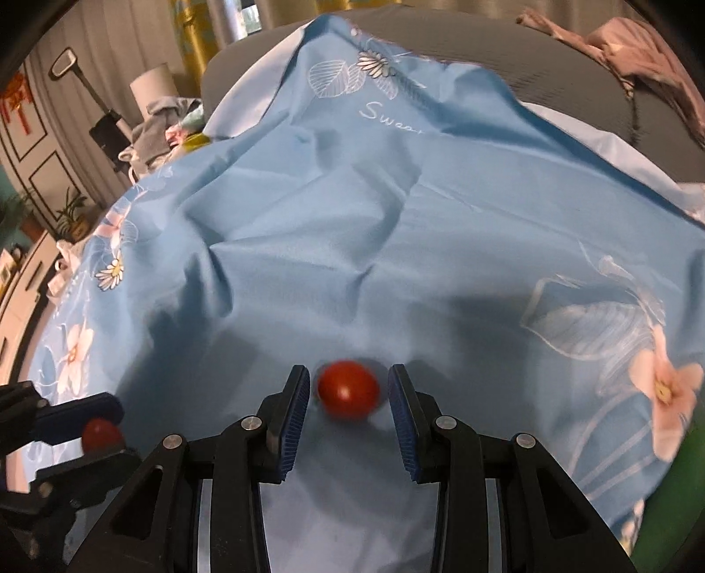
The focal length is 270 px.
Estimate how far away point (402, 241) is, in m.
0.150
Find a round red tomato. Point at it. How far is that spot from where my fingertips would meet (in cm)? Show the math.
Where the fingertips would meet: at (353, 377), depth ≈ 12.9 cm
Round red tomato: at (348, 390), depth ≈ 11.0 cm
Forward = object depth − fingertip depth = 11.0 − 12.9 = -1.9 cm
Right of the fingertips ≈ -0.2 cm
Down from the fingertips ≈ 0.1 cm
Distance = √(forward² + right² + down²) = √((-1.9)² + (-0.2)² + 0.1²) = 1.9 cm
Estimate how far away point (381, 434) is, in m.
0.115
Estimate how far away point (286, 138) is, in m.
0.281
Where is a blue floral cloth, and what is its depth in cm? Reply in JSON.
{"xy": [397, 211], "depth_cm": 17.6}
